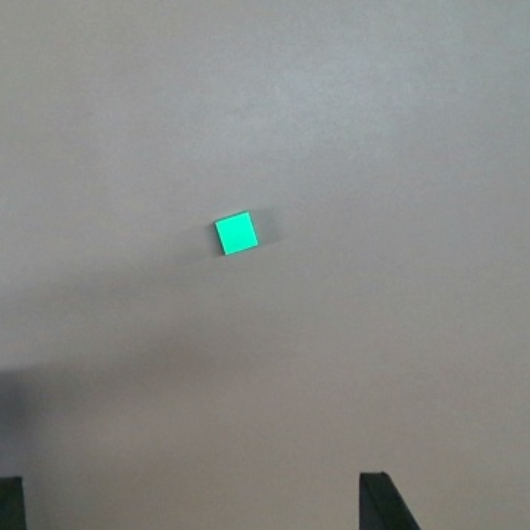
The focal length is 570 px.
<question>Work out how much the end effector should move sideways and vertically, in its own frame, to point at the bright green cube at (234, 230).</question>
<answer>right: 19 millimeters, up: 59 millimeters</answer>
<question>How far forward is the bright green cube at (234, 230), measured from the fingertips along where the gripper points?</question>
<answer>424 millimeters</answer>
